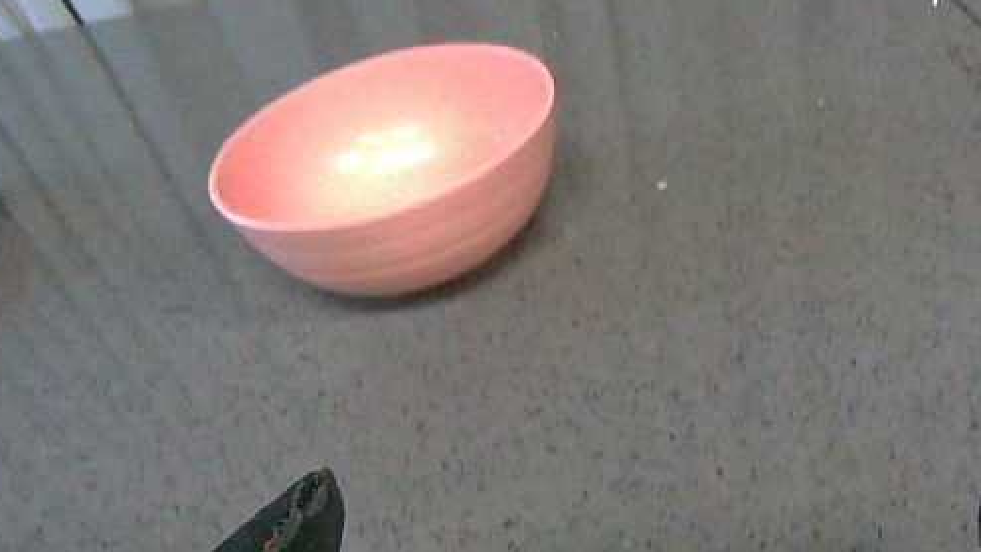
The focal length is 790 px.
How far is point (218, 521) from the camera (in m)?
0.242
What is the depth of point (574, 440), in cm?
24.0
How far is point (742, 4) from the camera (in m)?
0.461
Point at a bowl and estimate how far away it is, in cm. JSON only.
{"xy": [380, 181], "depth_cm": 36.0}
